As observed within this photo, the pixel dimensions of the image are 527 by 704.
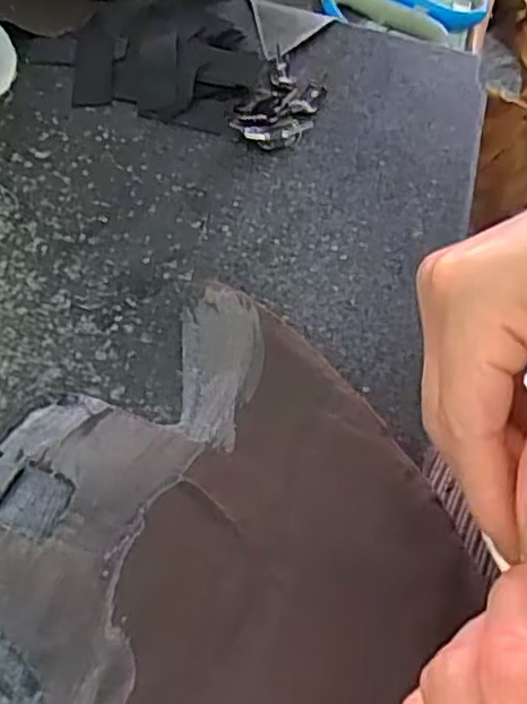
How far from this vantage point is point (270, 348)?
0.287 meters

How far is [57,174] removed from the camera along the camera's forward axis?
328 mm

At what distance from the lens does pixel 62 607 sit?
0.236 m

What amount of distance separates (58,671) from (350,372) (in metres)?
0.148

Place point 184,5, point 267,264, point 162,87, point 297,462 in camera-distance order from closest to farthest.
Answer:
point 297,462
point 267,264
point 162,87
point 184,5

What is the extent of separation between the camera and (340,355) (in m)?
0.298

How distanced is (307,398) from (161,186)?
0.127 metres

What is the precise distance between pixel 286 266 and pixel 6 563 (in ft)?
0.532

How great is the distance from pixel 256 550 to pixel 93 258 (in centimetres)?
14.0

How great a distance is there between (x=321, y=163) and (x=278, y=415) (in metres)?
0.139

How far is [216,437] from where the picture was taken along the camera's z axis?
0.270 meters

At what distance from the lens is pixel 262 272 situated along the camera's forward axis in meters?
0.313

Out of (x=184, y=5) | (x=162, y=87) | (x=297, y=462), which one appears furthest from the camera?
(x=184, y=5)

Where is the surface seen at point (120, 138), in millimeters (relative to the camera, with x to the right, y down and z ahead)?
(-71, -105, 342)

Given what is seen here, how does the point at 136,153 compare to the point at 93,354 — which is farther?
the point at 136,153

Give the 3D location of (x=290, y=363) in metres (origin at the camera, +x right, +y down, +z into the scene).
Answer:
(0.010, 0.004, 0.284)

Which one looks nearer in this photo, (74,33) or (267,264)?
(267,264)

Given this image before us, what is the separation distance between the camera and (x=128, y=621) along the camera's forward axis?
236mm

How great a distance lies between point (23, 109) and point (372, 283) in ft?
0.639

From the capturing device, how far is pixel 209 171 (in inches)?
13.30

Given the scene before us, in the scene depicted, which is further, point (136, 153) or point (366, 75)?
point (366, 75)

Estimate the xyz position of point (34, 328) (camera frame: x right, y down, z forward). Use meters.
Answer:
(-0.093, -0.010, 0.287)

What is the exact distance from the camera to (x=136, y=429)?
26.7cm
